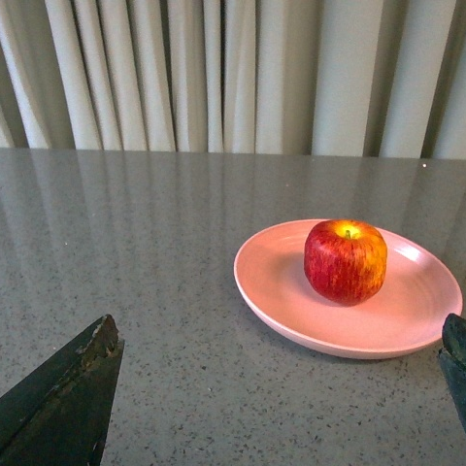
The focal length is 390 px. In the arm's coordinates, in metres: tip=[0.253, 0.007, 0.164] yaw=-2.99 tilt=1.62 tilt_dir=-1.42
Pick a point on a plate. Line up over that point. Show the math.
Plate: at (414, 311)
Going straight down, the gripper lands: below the image
Gap right in the image ≈ 0.145 m
Gap up in the image ≈ 0.181 m
Image right, in the arm's axes = (cos(yaw), sin(yaw)) = (cos(-2.99), sin(-2.99)) = (-0.989, -0.151)
Image up, in the arm's axes = (-sin(yaw), cos(yaw)) = (0.151, -0.989)
Move = gap right × image right + gap up × image up = 0.145 × (-0.989, -0.151) + 0.181 × (0.151, -0.989) = (-0.116, -0.201) m
New position = tip + move = (0.253, 0.007) + (-0.116, -0.201) = (0.137, -0.194) m
Length of the move = √((-0.116)² + (-0.201)²) = 0.232 m
Lined up already (within 0.02 m)? 0.232 ≥ 0.02, so no
